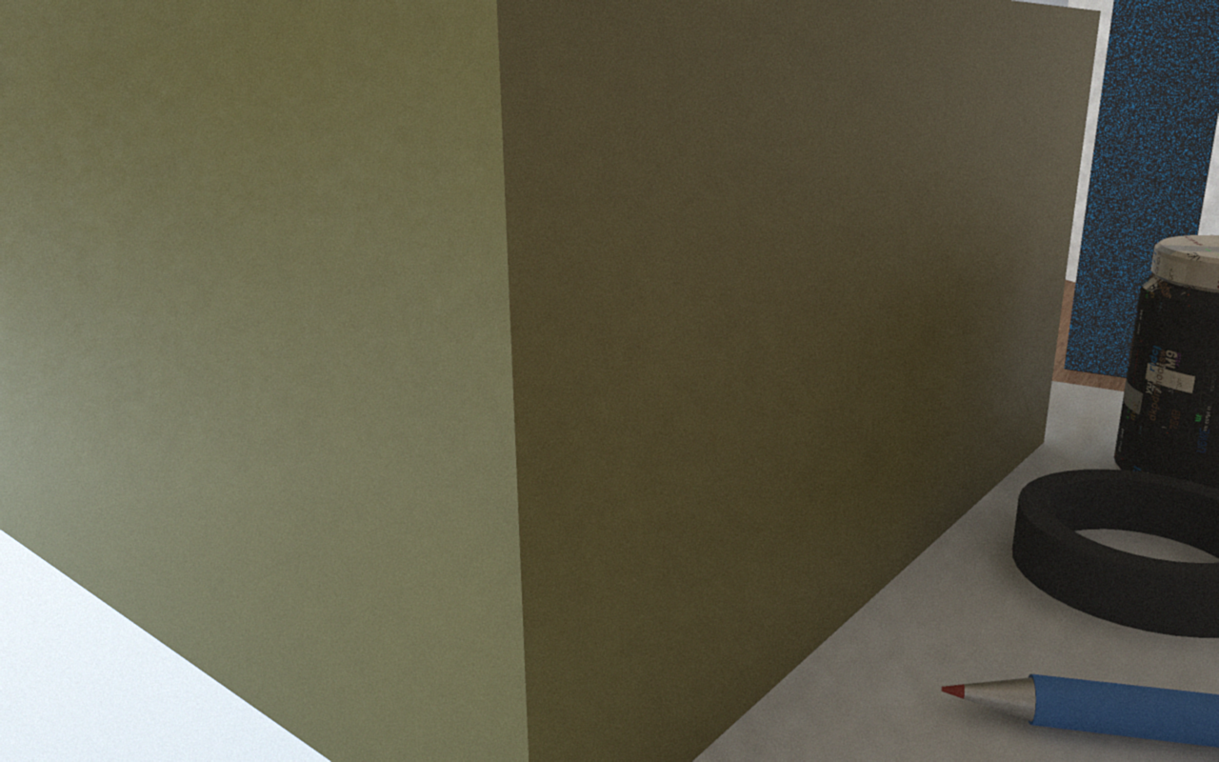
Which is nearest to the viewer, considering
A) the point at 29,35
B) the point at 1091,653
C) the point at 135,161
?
the point at 135,161

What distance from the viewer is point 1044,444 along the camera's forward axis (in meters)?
0.536

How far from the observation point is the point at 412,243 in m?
0.214

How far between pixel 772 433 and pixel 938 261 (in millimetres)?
123

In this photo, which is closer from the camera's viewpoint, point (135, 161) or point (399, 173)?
point (399, 173)

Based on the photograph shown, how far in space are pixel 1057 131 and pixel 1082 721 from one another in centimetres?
27.4

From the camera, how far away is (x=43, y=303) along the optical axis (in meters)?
0.353

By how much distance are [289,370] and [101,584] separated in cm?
18.8

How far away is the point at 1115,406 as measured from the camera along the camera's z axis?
593 millimetres

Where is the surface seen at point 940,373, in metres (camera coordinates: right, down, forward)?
(0.132, -0.003, 0.396)

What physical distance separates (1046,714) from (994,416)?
0.187 metres

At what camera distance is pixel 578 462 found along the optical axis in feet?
0.742

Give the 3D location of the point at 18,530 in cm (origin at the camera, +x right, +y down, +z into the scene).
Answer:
(-25.8, 6.5, 43.3)

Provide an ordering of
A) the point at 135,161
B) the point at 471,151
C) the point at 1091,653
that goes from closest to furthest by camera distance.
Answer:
the point at 471,151 < the point at 135,161 < the point at 1091,653

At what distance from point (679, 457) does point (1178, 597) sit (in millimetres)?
214

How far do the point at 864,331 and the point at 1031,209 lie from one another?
0.167 meters

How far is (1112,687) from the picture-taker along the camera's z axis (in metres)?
0.303

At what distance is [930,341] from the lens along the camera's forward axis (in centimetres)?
38.1

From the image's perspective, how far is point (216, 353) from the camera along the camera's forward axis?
28.1cm

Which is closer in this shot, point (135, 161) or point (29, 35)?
point (135, 161)

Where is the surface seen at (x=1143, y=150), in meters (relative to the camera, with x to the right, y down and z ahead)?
(1.437, -0.622, 2.666)

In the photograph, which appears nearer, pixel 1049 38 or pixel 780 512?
pixel 780 512

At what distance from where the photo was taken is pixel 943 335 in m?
0.390
